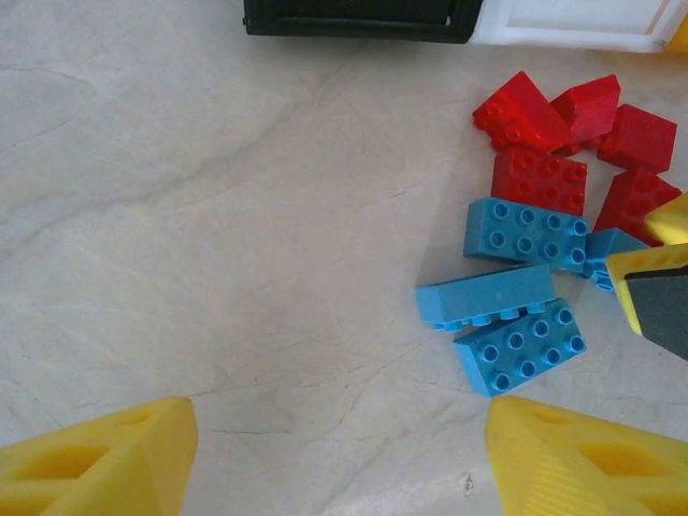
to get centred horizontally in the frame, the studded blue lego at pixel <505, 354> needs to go left.
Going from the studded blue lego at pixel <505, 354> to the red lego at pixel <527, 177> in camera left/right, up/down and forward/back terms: 2 cm right, 10 cm up and 1 cm forward.
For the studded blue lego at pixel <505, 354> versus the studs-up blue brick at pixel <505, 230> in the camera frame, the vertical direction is down.
